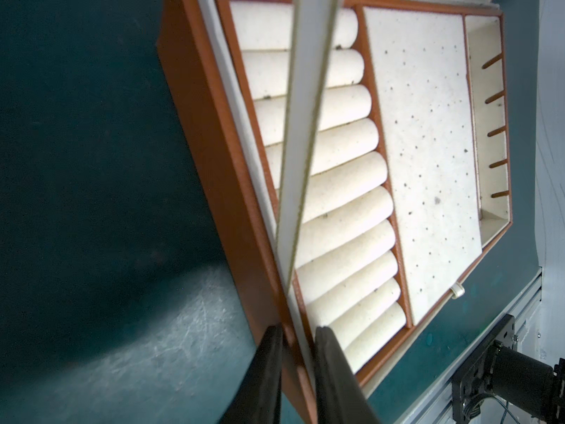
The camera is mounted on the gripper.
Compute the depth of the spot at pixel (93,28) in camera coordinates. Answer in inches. Roughly 4.0 inches.
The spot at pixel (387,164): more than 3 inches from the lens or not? Yes.
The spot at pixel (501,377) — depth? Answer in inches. Roughly 12.1 inches.
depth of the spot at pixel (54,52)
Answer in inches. Roughly 3.8 inches.
